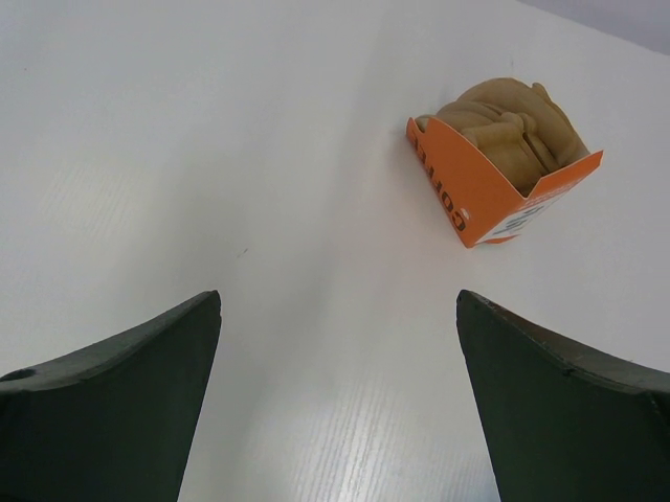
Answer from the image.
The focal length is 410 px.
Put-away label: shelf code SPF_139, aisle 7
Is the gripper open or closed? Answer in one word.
Open
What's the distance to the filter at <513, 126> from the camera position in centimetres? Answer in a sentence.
The z-distance from the camera to the filter at <513, 126> is 27.2 centimeters.
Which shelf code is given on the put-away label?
SPF_139
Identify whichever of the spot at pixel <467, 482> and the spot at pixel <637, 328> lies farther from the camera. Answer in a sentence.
Between the spot at pixel <467, 482> and the spot at pixel <637, 328>, the object deeper in the scene is the spot at pixel <637, 328>.
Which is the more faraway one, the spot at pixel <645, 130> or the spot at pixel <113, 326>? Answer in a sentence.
Between the spot at pixel <645, 130> and the spot at pixel <113, 326>, the object deeper in the scene is the spot at pixel <645, 130>.
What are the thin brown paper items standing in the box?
Coffee filters
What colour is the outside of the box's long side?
The long side of the box is orange.
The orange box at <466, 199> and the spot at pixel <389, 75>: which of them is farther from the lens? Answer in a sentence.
Of the pair the orange box at <466, 199> and the spot at pixel <389, 75>, the one farther out is the spot at pixel <389, 75>.
